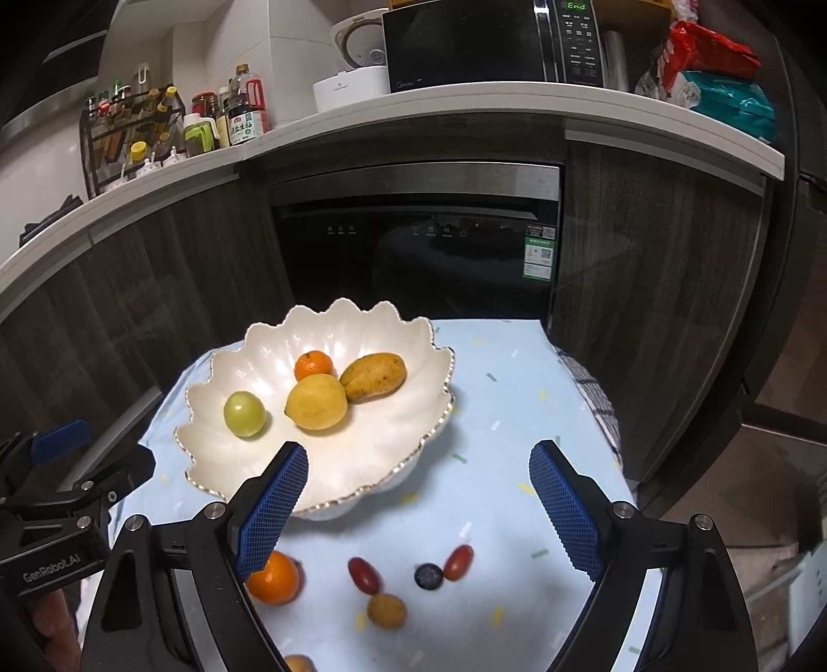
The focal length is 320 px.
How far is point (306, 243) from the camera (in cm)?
62.5
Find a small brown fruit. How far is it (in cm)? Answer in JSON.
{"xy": [386, 610], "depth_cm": 16.0}
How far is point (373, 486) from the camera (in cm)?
20.1
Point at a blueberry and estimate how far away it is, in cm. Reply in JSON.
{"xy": [429, 575], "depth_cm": 18.6}
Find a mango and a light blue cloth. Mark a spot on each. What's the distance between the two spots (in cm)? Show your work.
Mango: pixel (373, 383), depth ≈ 32.5 cm
Light blue cloth: pixel (517, 393), depth ≈ 33.3 cm
Offset across the image ≈ 15.4 cm
Depth offset = 33.3 - 32.5 = 0.8 cm
Straight-line distance = √(offset across the image² + depth offset²) = √(15.4² + 0.8²) = 15.4 cm
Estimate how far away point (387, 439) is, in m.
0.296
